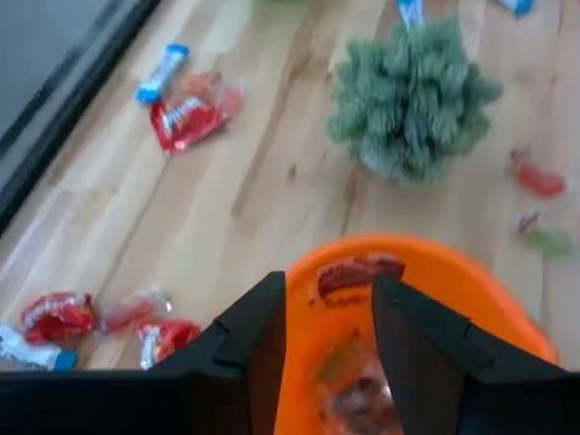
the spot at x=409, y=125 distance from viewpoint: 310mm.
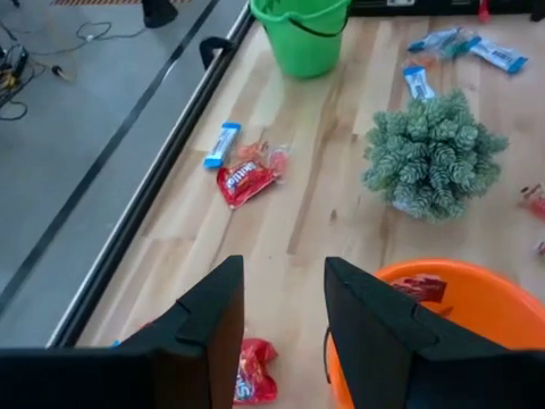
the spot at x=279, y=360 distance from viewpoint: 407mm.
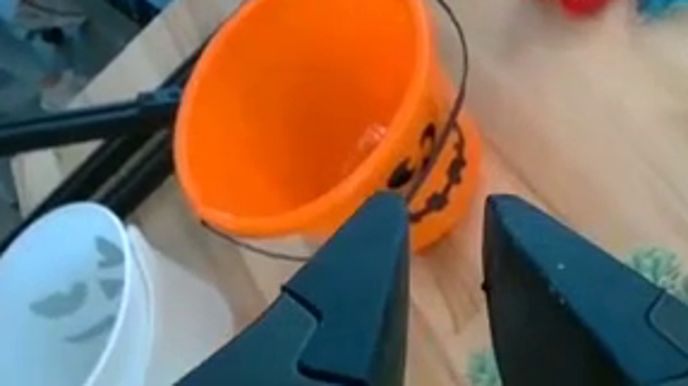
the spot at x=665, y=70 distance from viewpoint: 446mm.
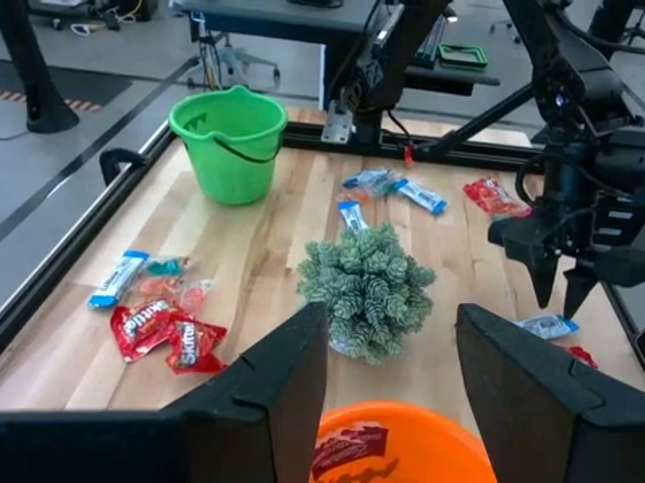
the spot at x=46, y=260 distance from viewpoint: 574mm.
